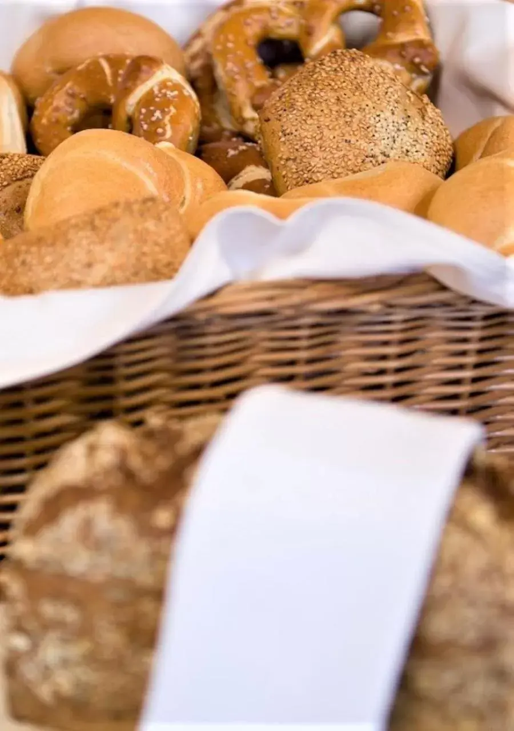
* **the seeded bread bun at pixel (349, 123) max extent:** 9.8 centimeters.
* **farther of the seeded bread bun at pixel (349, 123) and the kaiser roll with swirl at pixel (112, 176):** The seeded bread bun.
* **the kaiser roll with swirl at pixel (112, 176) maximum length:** 8.4 centimeters.
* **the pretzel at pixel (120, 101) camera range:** 60.4 centimeters.
